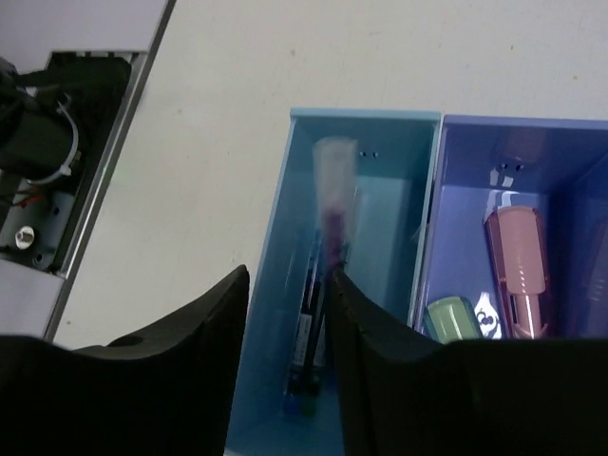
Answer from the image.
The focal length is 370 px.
* **the light blue bin at (366, 116) to the white table at (237, 57) straight line (cm):** 18
* **the point at (480, 290) to the dark blue bin at (522, 123) straight line (cm):** 10
* **the point at (179, 237) to the point at (309, 198) straight line (cm):** 12
* **the point at (204, 92) to the point at (527, 256) straight line (cm):** 27
* **the point at (86, 158) to the point at (135, 277) straight line (cm):** 12
* **sensor-to-white table at (237, 57) distance (cm):** 31
* **camera-to-point at (204, 92) distance (cm):** 31
* **the light blue bin at (366, 116) range from camera (cm):** 18
